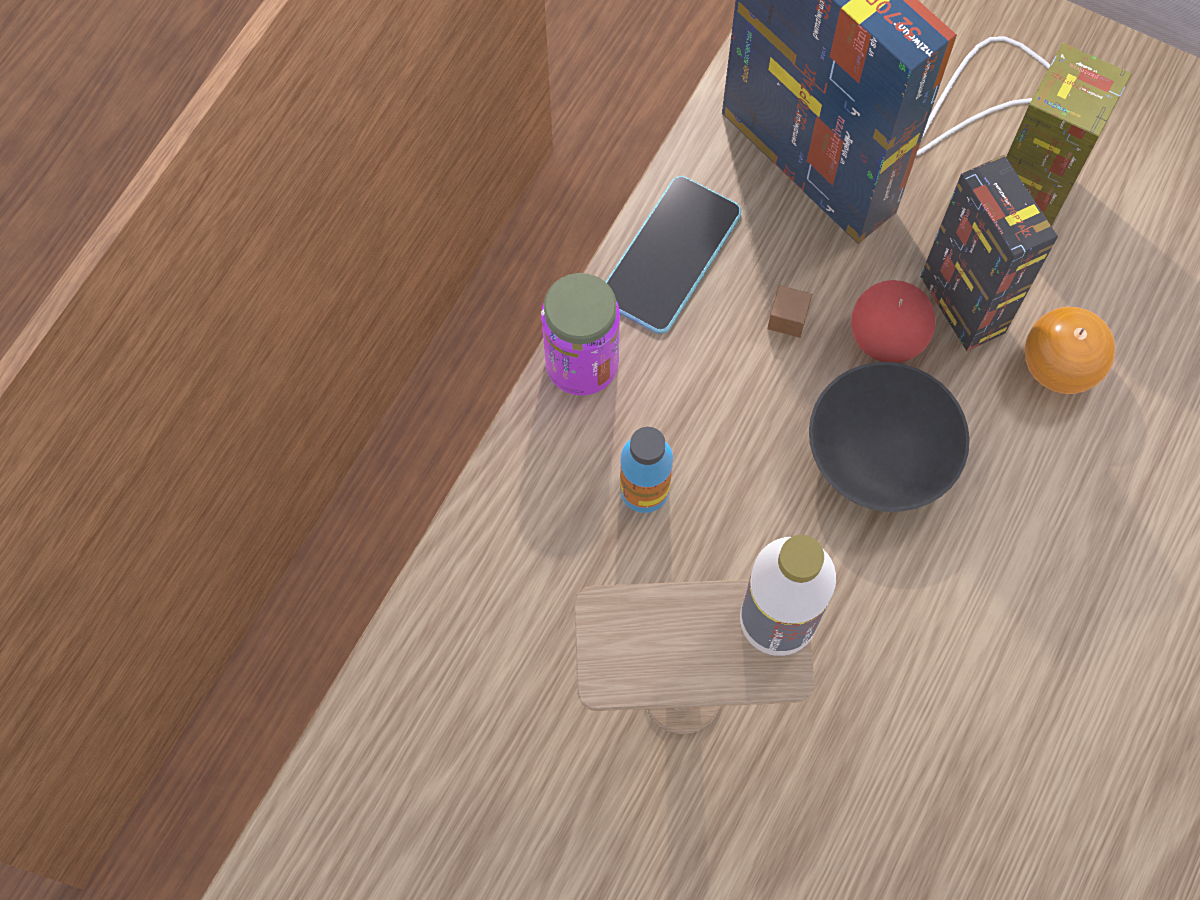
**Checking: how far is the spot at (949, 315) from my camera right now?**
5.1 ft.

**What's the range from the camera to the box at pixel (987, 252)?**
4.7 ft.

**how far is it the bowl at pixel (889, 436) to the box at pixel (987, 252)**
0.7 ft.

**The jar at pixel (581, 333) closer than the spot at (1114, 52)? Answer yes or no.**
Yes.

